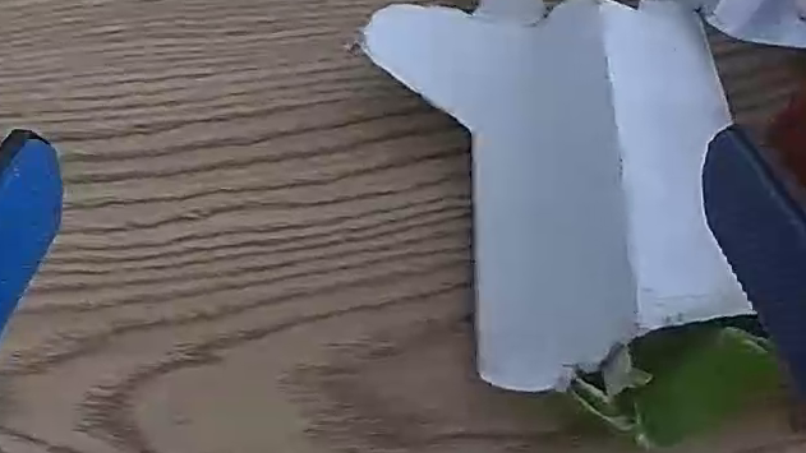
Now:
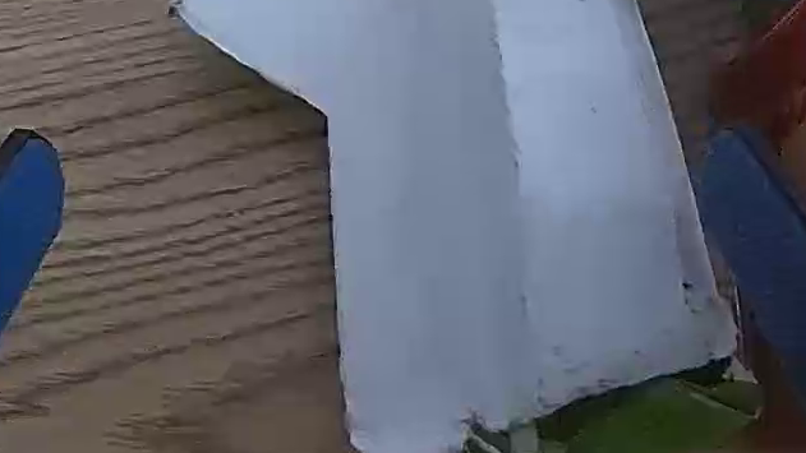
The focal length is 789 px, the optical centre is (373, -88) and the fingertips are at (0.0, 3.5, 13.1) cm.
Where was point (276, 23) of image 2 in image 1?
[436, 62]
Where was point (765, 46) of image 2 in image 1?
out of view
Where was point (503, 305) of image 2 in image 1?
[610, 265]
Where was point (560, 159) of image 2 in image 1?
[655, 161]
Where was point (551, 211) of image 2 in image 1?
[647, 195]
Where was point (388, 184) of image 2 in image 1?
[523, 187]
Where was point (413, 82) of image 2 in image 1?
[543, 110]
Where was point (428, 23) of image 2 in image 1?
[554, 65]
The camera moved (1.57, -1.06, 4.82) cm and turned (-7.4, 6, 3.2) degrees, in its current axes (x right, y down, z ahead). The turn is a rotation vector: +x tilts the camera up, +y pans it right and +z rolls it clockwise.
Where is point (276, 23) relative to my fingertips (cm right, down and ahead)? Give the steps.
Match in image 1: (436, 62)
Lens distortion: small
With the camera's turn undone = (436, 62) rotated by (7.4, -6, -3.2) degrees = (358, -43)
Disparity in x = 358 - 276 = 82 px
Pixels from centre = 358 - 373 = -15 px
Depth = (focal length × move right - pixels from centre × move ahead) / disparity = (789 × 1.57 - (-15) × 4.82) / 82 = (1238.73 - (-72.3)) / 82 = 1311.03 / 82 = 16.0 cm
Right of the camera = (x - centre x) × depth / focal length = (276 - 373) × 16.0 / 789 = -2.0 cm
Down from the camera = (y - centre y) × depth / focal length = (23 - (-88)) × 16.0 / 789 = 2.3 cm
From the fingertips = (right, down, depth) - fingertips = (-2.0, 2.3, 16.0) - (0.0, 3.5, 13.1) = (-2.0, -1.2, 2.9) cm
Between the fingers? no
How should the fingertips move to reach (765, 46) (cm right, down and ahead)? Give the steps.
Match in image 1: out of view, so can't triangulate
Depth ≈ 14.6 cm
Right of the camera ≈ 8.1 cm
Down from the camera ≈ 2.8 cm
From the fingertips = (right, down, depth) - fingertips = (8.1, 2.8, 14.6) - (0.0, 3.5, 13.1) = (8.1, -0.7, 1.5) cm
Between the fingers? no
